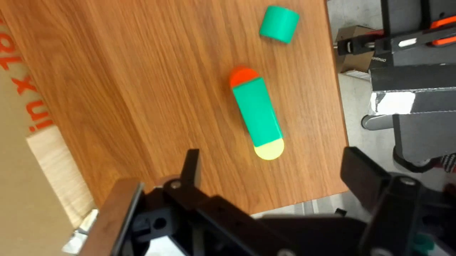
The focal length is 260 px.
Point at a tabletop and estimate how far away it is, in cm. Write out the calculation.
Position in the image: (178, 88)
Edges: (48, 107), (341, 107)
Span in the image = 341 - 48 = 293 px
Actual span ≈ 37.2 cm
Depth = focal length · actual span / span in the image = 260 · 37.2 / 293 = 33.0 cm
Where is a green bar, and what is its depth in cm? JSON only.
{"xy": [258, 112], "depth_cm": 27.6}
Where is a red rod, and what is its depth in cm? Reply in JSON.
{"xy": [243, 75], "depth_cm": 29.8}
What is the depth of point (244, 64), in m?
0.315
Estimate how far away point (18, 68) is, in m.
0.315
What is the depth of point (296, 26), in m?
0.301
